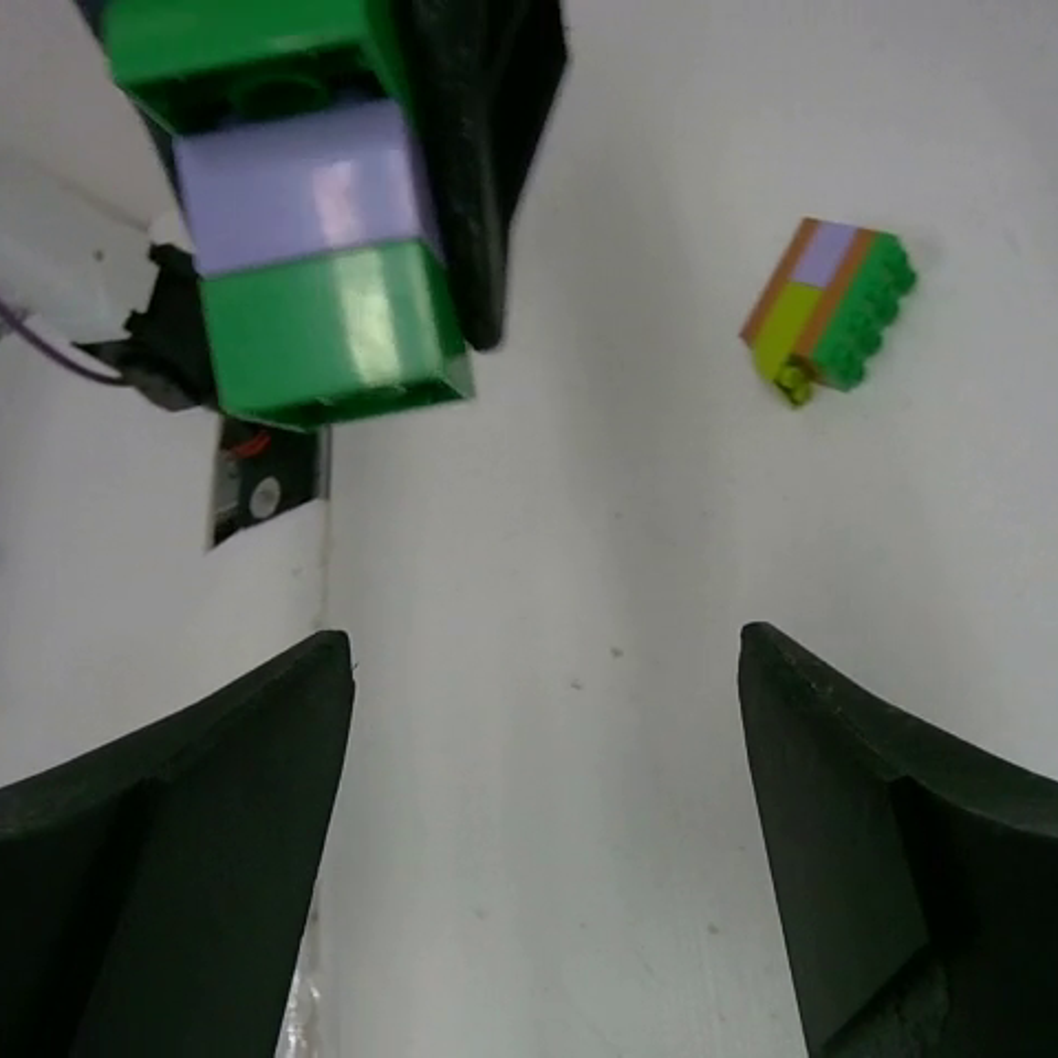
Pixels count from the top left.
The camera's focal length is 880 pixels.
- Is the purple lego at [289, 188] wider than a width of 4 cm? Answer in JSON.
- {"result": false}
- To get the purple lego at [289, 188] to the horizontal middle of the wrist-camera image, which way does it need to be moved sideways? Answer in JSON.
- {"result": "right"}
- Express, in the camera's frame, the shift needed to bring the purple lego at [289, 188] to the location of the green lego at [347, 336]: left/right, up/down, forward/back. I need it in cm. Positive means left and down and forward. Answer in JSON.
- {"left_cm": -1, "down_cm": 2, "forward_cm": 0}
